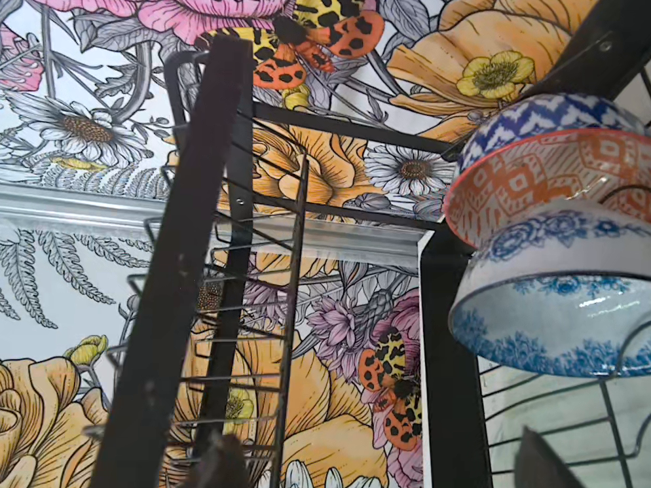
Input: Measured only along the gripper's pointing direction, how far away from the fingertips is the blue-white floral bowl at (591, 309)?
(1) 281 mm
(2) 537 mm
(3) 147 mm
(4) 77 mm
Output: 3
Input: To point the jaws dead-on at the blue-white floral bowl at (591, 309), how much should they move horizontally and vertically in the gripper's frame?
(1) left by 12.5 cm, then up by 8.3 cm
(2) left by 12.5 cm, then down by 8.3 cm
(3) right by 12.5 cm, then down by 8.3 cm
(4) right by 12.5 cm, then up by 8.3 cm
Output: 3
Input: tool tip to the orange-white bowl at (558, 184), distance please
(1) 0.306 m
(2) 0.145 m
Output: 2
